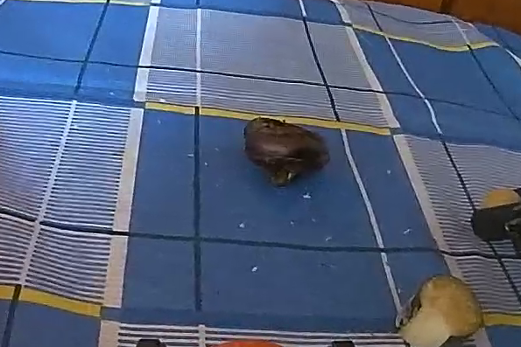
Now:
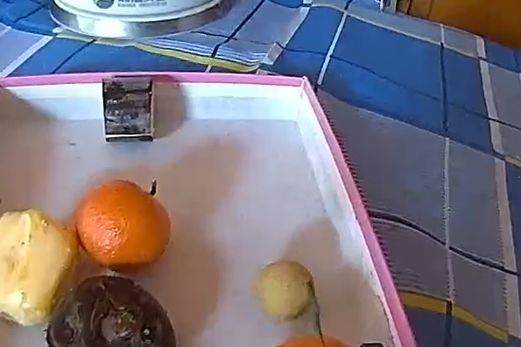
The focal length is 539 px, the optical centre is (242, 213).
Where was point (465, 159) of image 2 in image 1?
[92, 119]
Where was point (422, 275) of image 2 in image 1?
out of view
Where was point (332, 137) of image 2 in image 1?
out of view
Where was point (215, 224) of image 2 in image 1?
out of view
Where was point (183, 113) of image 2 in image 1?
out of view
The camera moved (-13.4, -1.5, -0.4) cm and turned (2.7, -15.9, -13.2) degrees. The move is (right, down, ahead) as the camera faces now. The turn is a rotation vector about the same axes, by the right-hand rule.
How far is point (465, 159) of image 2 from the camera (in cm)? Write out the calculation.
In image 1: (92, 119)
Lens distortion: too large to triangulate
Depth by eye ≈ 33.1 cm
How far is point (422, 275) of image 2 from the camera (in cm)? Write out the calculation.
In image 1: out of view, so can't triangulate
Depth by eye ≈ 24.9 cm
